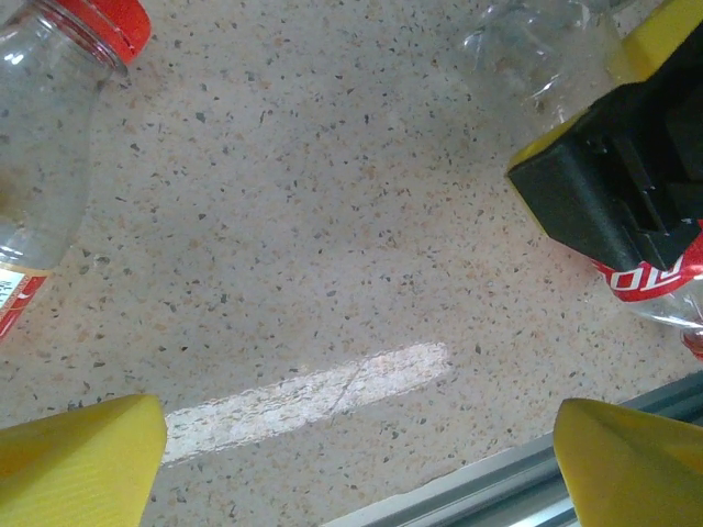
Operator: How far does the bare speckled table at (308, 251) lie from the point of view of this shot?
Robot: 191 millimeters or so.
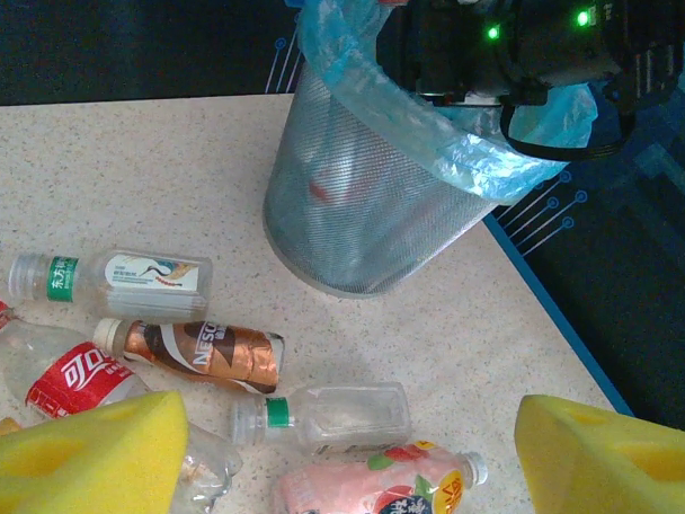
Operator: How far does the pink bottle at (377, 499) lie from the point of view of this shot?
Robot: 365 millimeters or so.
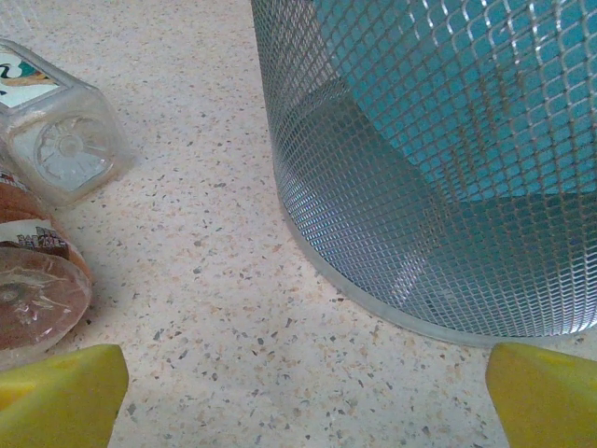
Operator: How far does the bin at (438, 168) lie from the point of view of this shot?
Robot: 99 millimeters or so.
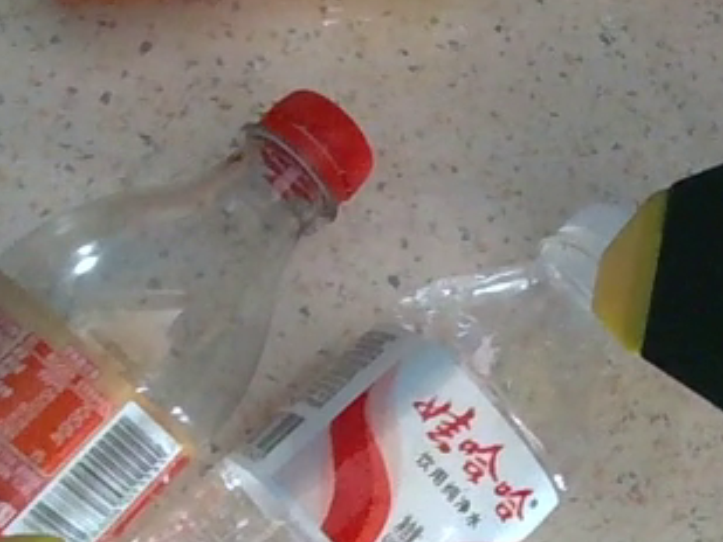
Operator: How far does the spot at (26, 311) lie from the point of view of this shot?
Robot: 187 millimeters or so.
